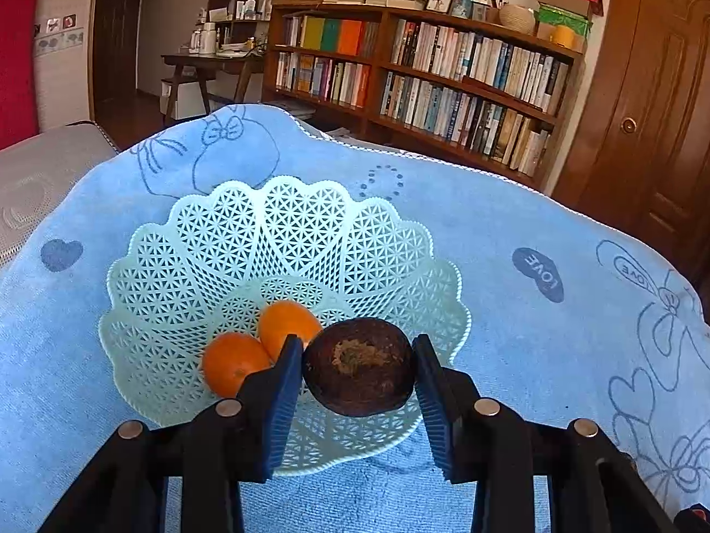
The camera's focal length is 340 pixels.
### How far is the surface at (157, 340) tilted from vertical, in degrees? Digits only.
46

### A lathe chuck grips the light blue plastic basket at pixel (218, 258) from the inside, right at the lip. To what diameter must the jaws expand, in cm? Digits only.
20.6

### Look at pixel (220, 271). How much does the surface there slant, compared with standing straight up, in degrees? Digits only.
55

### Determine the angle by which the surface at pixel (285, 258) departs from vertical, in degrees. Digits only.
56

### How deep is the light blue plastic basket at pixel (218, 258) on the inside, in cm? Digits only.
4.9

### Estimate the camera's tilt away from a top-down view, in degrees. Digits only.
48

